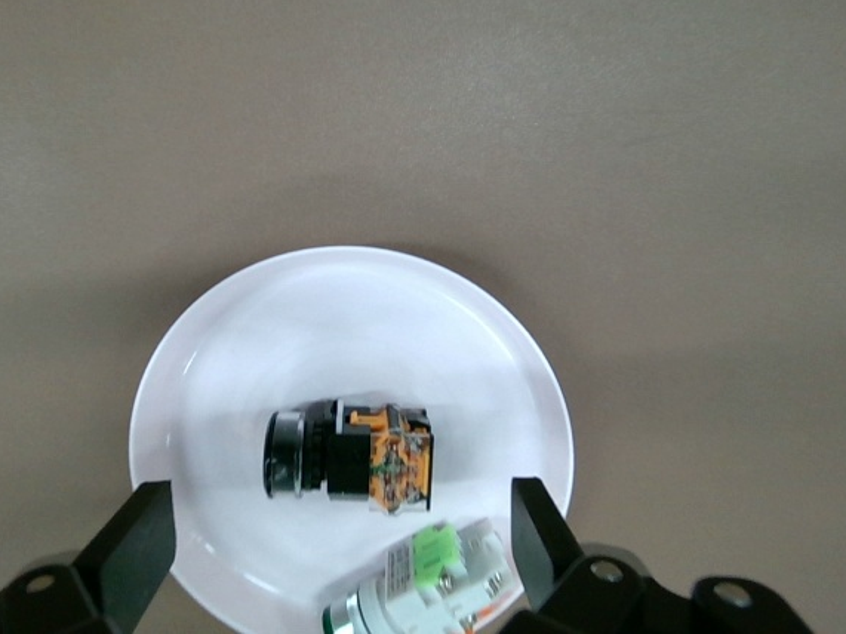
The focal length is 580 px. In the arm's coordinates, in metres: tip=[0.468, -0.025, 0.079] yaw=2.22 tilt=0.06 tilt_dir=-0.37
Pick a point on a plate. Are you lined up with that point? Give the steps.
Plate: at (378, 326)
Going straight down, the gripper lands at: (362, 390)
Gap right in the picture ≈ 0.008 m
Gap up in the picture ≈ 0.028 m
Picture right, in the arm's axes = (cos(yaw), sin(yaw)) = (cos(2.22), sin(2.22)) = (-0.605, 0.797)
Picture up, in the arm's axes = (-sin(yaw), cos(yaw)) = (-0.797, -0.605)
Move = gap right × picture right + gap up × picture up = 0.008 × (-0.605, 0.797) + 0.028 × (-0.797, -0.605) = (-0.027, -0.011) m
New position = tip + move = (0.468, -0.025) + (-0.027, -0.011) = (0.441, -0.036) m
Distance to move = √((-0.027)² + (-0.011)²) = 0.029 m
Lined up (within 0.02 m)? 0.029 ≥ 0.02, so no
